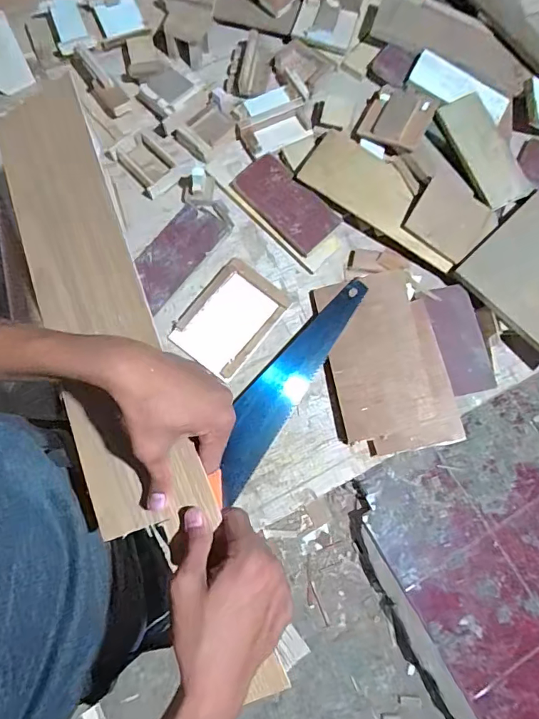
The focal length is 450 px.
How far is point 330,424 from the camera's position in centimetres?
75.0

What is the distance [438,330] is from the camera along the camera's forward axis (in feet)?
2.491

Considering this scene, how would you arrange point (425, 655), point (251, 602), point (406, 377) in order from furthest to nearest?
point (425, 655)
point (406, 377)
point (251, 602)

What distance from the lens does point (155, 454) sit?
34.9 cm

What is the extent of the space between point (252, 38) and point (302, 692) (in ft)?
5.331

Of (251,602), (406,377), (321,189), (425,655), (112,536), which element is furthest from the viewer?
(425,655)

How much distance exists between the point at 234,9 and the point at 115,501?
0.964 meters

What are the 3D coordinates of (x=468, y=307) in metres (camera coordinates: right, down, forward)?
(0.345, -0.091, 0.778)

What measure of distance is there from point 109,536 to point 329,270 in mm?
577

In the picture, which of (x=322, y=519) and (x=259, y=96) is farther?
(x=322, y=519)

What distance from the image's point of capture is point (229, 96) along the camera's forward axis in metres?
0.864

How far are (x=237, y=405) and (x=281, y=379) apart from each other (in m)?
0.087

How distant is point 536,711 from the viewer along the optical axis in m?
1.176

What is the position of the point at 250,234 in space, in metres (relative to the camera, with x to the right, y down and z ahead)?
(-0.035, -0.229, 0.819)

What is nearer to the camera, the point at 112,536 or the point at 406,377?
the point at 112,536

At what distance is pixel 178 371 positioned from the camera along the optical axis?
0.348m

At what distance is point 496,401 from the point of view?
139.0 cm

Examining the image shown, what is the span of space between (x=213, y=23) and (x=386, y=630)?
1561 mm

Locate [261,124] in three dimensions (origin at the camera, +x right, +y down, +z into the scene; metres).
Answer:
(-0.016, -0.446, 0.851)

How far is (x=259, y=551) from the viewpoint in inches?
13.07

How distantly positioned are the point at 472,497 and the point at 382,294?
83.4 cm

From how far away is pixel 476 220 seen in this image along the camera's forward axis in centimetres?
79.2
